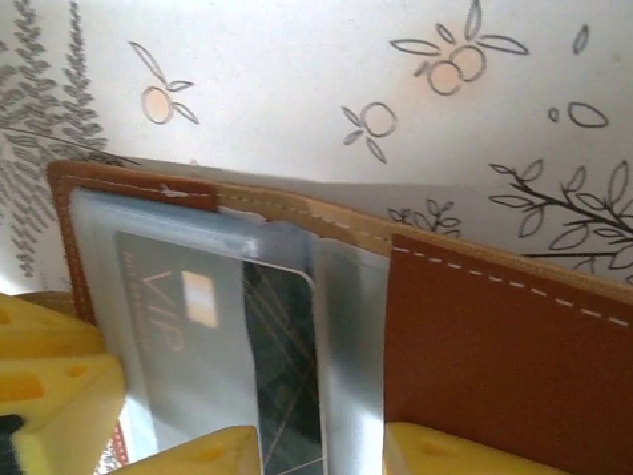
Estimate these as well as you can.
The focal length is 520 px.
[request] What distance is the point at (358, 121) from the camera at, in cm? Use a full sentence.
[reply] From the viewpoint of this photo, the point at (358, 121) is 8.8 cm away.
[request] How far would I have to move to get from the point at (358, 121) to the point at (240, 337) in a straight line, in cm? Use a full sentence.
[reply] The real-world distance between the point at (358, 121) and the point at (240, 337) is approximately 4.7 cm.
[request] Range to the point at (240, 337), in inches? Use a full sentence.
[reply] The distance from the camera to the point at (240, 337) is 4.0 in.
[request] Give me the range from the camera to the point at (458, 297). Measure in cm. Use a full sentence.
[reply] The range from the camera to the point at (458, 297) is 7.9 cm.
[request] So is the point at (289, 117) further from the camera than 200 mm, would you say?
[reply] nope
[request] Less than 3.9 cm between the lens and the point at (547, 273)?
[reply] nope
